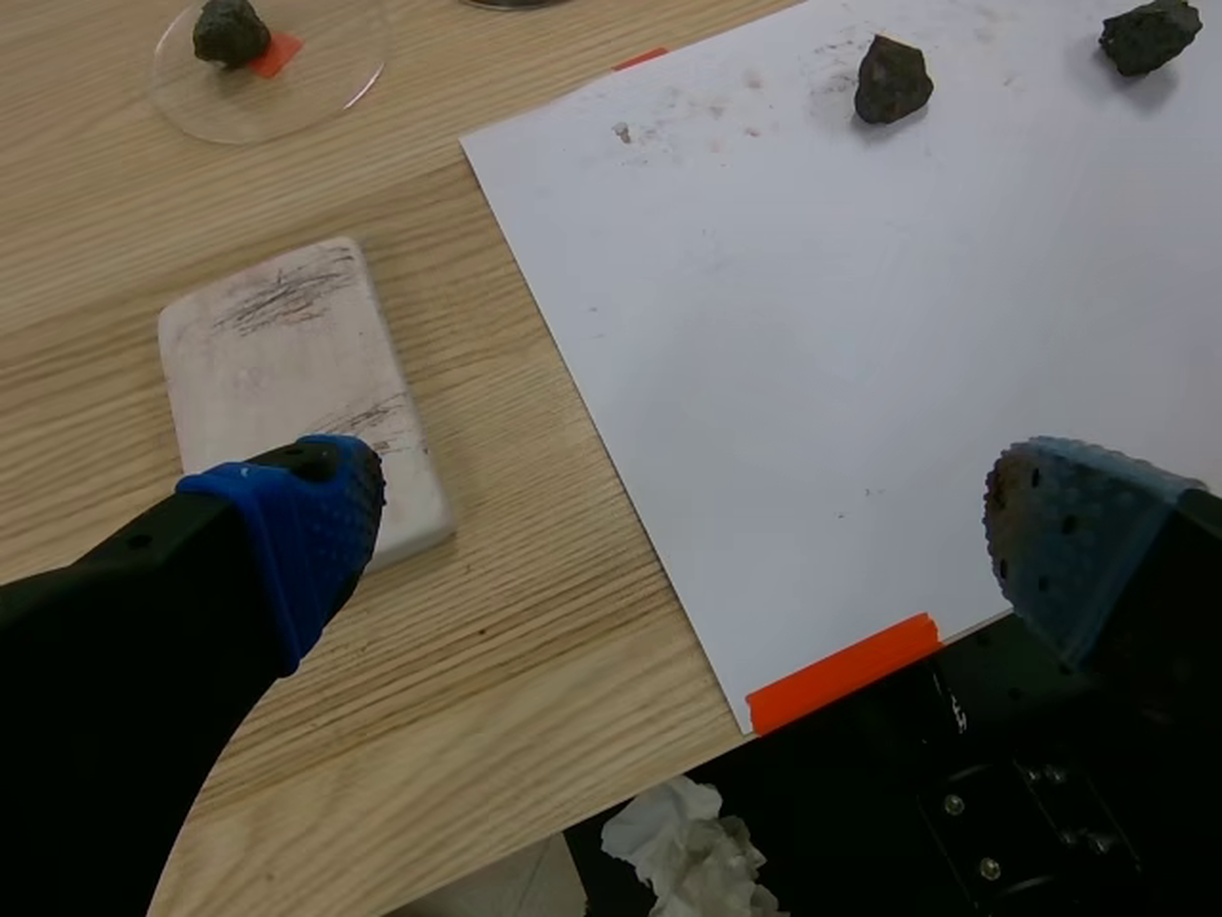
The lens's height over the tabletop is 18.9 centimeters.
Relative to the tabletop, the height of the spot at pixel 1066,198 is 0.0 centimeters.
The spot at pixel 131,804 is 11.6 centimeters above the tabletop.
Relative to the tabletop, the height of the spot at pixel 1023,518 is 9.3 centimeters.
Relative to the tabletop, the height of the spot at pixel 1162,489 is 11.2 centimeters.
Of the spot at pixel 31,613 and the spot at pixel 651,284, the spot at pixel 31,613 is higher.
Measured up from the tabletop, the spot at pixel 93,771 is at 12.2 centimeters.
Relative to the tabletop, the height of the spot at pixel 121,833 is 11.6 centimeters.
